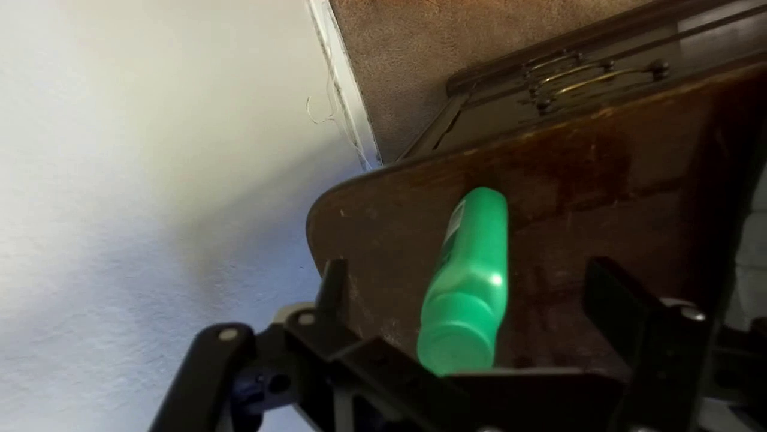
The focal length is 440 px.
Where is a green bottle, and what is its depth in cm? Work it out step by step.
Position in the image: (464, 302)
Endpoints: (434, 274), (507, 291)
Size in pixels = sqrt((507 - 434)**2 + (291 - 274)**2) = 75 px
Real size ~ 2.4 cm
Depth = focal length * real size / size in pixels = 440 * 2.4 / 75 = 14.1 cm
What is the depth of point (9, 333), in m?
0.315
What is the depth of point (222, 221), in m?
0.536
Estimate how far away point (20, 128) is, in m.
0.344
